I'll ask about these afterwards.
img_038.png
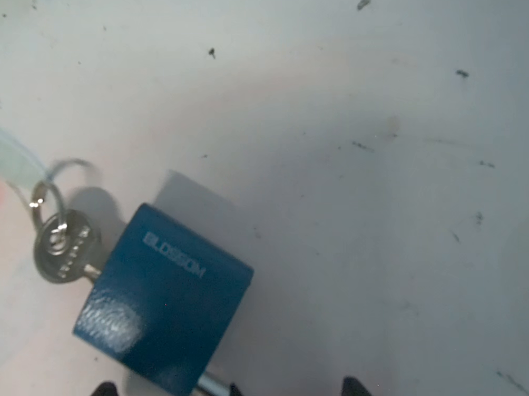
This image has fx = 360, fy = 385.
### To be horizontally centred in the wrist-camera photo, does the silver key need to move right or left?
right

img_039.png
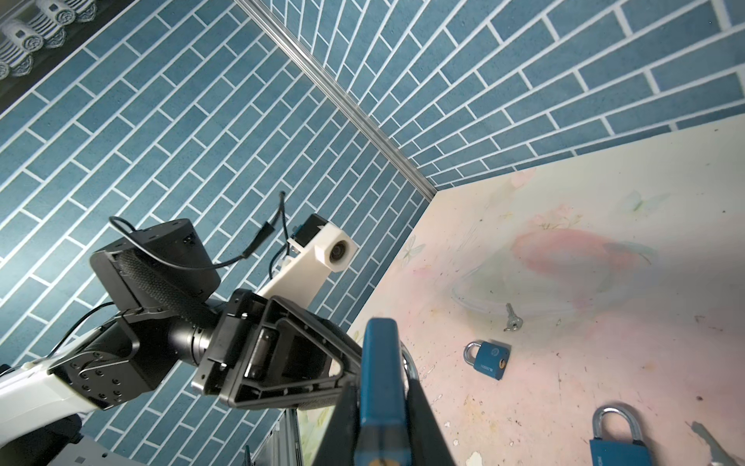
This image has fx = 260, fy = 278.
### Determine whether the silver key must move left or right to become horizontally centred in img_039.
left

